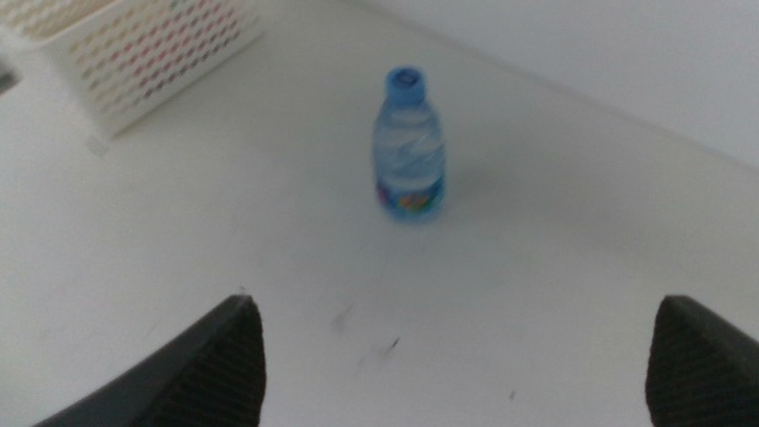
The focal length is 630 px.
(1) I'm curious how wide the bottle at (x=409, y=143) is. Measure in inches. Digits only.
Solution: 2.3
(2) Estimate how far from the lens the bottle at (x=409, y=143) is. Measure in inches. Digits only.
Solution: 19.8
